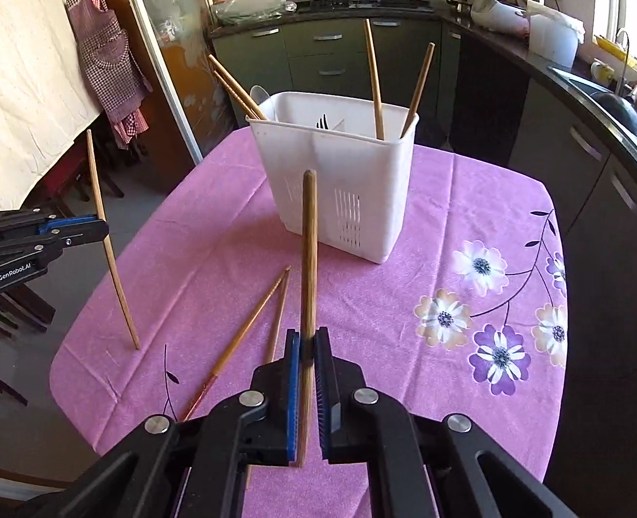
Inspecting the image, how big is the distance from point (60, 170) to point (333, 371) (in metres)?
1.925

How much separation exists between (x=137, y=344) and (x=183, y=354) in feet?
0.207

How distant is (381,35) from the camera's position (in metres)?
1.259

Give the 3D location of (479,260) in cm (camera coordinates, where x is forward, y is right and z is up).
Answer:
(31.2, 18.6, -0.1)

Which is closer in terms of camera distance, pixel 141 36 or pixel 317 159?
pixel 317 159

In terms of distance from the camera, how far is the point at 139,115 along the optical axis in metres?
1.105

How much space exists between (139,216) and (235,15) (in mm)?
1316

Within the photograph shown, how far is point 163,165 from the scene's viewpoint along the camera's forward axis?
1.394 m

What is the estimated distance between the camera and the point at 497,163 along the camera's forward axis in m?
0.990

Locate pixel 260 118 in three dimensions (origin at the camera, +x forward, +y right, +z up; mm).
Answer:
(244, -50, 125)

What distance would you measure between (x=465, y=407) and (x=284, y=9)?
6.115ft

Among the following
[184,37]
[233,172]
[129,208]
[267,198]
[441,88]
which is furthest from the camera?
[129,208]

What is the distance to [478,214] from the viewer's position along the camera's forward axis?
352mm

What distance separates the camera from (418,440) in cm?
6.7

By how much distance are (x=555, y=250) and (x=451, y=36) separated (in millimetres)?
1394

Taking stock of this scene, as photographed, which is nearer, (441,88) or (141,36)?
(141,36)

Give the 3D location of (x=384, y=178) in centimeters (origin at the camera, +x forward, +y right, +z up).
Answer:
(22.2, 5.1, 6.2)

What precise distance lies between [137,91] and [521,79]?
4.836 ft

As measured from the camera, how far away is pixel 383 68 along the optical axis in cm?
142.6

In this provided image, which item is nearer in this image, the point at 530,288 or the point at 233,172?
the point at 530,288

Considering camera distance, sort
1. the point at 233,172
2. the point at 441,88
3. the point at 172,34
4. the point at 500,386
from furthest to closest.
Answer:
1. the point at 441,88
2. the point at 172,34
3. the point at 233,172
4. the point at 500,386

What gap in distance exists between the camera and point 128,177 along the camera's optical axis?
1.854 m

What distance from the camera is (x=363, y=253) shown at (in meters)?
0.320
